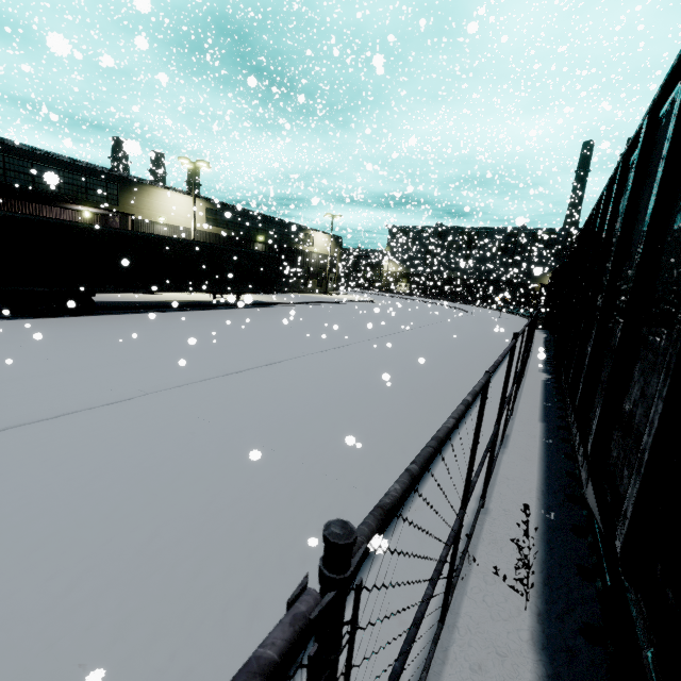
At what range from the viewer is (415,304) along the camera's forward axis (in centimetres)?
4616

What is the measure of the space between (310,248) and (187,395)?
125ft

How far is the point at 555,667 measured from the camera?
97.0 inches

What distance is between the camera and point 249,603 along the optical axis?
266 cm

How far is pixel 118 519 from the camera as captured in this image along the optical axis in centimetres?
335

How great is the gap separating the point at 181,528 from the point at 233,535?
0.52m

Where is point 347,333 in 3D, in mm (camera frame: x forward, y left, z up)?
(17156, -348, 348)

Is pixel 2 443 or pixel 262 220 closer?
pixel 2 443

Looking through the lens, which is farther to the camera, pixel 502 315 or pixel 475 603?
pixel 502 315

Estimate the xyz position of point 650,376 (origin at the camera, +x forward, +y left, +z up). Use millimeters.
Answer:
(1824, -1662, -191)

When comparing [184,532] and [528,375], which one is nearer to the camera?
[184,532]

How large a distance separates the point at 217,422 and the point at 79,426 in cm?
194

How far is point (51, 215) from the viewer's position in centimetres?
2211

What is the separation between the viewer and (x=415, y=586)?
132 inches

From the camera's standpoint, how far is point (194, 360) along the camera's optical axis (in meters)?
9.94

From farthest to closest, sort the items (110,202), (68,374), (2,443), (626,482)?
(110,202) → (68,374) → (2,443) → (626,482)

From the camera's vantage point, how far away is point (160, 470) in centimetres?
418

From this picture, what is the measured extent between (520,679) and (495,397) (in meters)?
7.77

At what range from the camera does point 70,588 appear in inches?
104

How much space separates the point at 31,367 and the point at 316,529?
8.47m

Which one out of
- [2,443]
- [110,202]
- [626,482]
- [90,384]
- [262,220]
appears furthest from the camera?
[262,220]

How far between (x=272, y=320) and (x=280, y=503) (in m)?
15.6

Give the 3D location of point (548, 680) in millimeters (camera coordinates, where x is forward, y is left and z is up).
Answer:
(2387, -1458, -2383)
